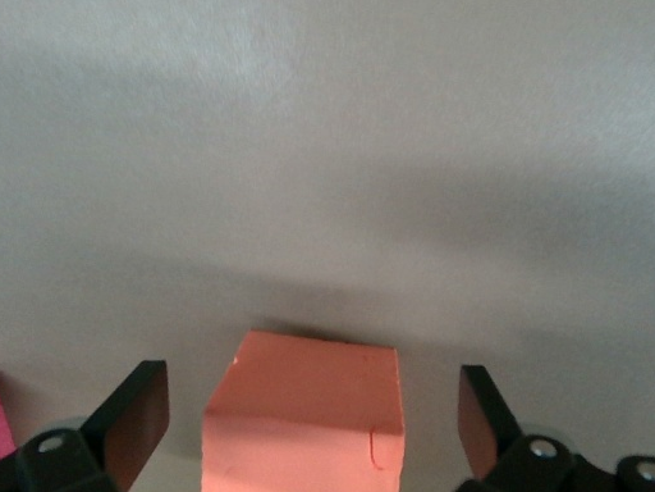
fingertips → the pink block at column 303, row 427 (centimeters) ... 2
